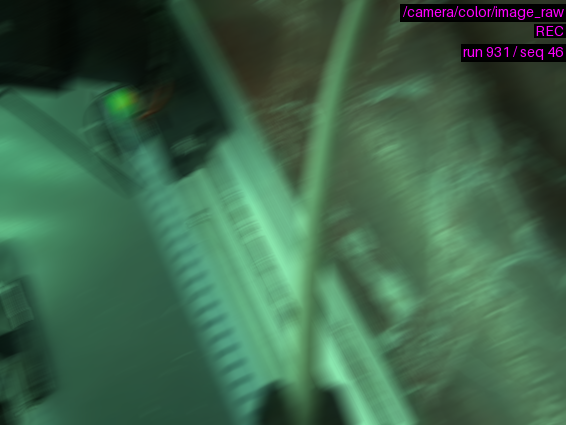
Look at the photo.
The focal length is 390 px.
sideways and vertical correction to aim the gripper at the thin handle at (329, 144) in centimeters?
0.5 cm right, 4.7 cm up.
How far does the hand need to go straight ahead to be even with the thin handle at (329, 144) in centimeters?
~4.3 cm.
